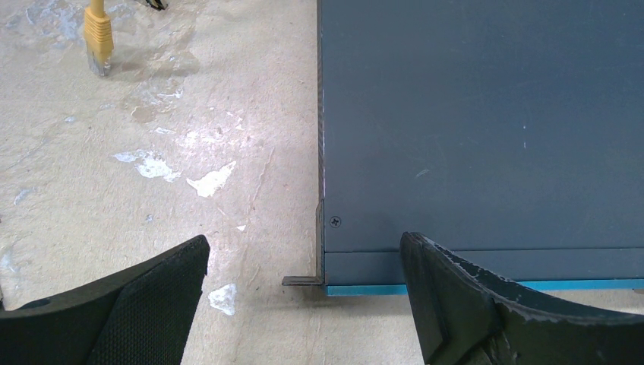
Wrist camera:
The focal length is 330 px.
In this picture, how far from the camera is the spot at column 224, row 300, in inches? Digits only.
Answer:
7.4
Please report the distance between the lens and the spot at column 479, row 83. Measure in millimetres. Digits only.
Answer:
184
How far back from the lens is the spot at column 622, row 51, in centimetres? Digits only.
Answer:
19.7
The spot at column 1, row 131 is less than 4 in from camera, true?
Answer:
no
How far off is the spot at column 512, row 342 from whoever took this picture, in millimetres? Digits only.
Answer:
64
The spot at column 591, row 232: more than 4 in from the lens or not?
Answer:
yes
